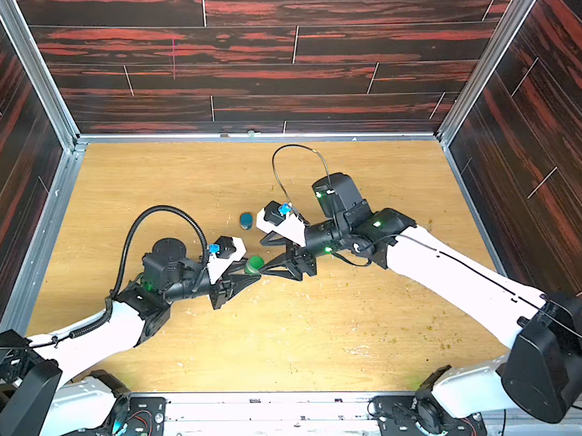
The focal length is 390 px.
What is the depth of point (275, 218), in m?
0.647
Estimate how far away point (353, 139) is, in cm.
124.4
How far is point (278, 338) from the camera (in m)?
0.856
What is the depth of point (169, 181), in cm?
113.4
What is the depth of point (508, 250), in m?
0.979
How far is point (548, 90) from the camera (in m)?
0.840
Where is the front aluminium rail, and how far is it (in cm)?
(200, 426), 74.9 cm
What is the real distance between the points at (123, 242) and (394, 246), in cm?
46.7
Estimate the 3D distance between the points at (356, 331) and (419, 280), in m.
0.375
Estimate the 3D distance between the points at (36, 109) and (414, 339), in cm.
111.9
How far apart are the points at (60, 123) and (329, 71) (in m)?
0.796
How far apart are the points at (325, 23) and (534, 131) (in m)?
0.533
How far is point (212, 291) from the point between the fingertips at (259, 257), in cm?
11.0
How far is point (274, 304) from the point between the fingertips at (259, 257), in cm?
20.3
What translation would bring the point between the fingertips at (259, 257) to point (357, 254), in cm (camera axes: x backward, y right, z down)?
15.6, 14.1, -3.7
